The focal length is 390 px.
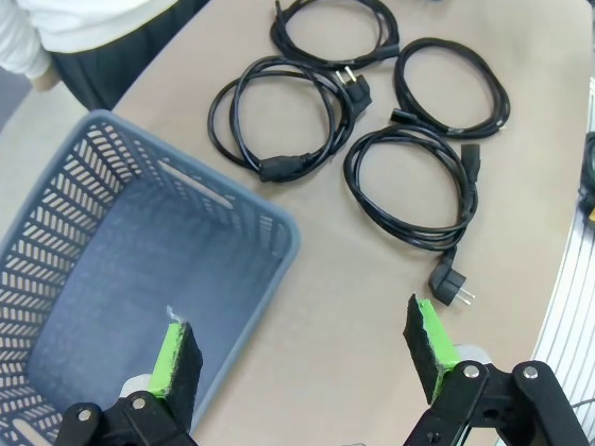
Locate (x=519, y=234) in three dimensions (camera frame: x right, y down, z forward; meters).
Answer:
(0.274, 0.014, 0.423)

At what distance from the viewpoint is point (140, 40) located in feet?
1.623

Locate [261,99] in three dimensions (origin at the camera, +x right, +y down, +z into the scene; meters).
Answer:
(-0.044, -0.151, 0.453)

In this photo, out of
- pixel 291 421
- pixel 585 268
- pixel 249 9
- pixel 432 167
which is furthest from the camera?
pixel 585 268

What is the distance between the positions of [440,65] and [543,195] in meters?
0.229

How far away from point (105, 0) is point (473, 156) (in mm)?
495

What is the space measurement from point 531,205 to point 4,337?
63.1 centimetres

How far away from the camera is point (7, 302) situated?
0.288m

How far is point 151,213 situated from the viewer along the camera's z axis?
406mm

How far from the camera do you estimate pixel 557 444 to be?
6.2 centimetres

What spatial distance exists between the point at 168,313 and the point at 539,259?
0.441m

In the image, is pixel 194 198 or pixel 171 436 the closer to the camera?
pixel 171 436

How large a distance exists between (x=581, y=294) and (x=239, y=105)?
648 mm

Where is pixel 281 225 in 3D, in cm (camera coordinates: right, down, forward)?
(-1.3, 0.2, 29.8)

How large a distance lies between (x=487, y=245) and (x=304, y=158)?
0.237m

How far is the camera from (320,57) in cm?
47.3

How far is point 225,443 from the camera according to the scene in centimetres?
34.8

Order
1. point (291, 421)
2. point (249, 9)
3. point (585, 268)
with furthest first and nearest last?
point (585, 268), point (249, 9), point (291, 421)

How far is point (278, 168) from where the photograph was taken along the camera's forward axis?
0.390 metres

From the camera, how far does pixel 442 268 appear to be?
1.272 feet

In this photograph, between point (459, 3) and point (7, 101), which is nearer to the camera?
point (459, 3)

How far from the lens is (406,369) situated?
1.236ft

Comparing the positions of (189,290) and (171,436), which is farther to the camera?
(189,290)
